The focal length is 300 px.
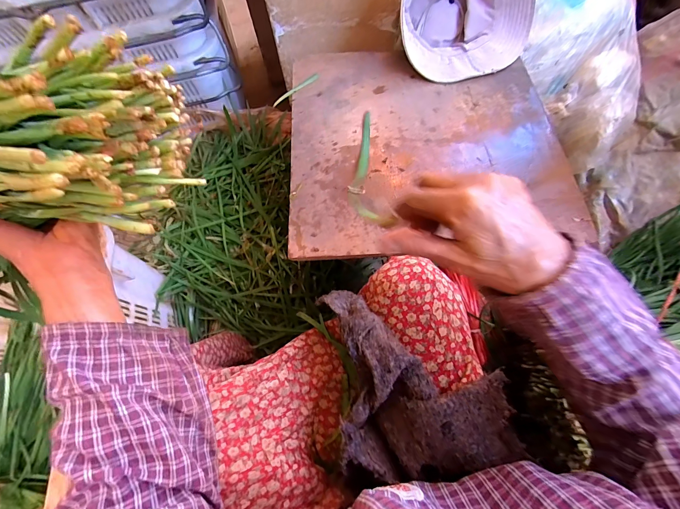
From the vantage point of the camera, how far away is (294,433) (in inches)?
14.71

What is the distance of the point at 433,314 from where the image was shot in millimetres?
353

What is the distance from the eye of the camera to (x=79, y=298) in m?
0.24

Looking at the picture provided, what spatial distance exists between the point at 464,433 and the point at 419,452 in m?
0.05

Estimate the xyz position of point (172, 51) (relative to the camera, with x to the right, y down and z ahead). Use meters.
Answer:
(-0.363, -0.441, 0.647)

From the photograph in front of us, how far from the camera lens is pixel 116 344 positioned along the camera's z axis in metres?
0.24

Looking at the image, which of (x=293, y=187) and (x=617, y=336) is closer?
(x=617, y=336)

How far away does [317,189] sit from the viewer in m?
0.46

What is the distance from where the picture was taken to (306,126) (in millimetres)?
518

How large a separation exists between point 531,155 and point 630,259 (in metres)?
0.55

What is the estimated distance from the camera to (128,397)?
230mm

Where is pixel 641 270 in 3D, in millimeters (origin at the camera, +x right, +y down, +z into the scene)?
(765, 40, 755)

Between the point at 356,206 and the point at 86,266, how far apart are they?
31.8 cm

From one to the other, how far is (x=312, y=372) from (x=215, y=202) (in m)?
0.51

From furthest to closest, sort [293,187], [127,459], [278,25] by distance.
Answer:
1. [278,25]
2. [293,187]
3. [127,459]

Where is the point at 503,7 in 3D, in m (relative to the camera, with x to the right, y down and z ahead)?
(0.348, -0.527, 0.635)

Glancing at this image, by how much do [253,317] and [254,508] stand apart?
16.88 inches

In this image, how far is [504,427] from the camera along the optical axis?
320 millimetres

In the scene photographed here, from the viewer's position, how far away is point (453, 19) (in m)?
0.66

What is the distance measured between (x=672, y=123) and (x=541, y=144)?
0.74 metres

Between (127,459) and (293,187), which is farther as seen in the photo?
(293,187)

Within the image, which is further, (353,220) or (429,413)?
(353,220)

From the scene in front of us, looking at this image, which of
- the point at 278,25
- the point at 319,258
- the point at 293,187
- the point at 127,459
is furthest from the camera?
the point at 278,25
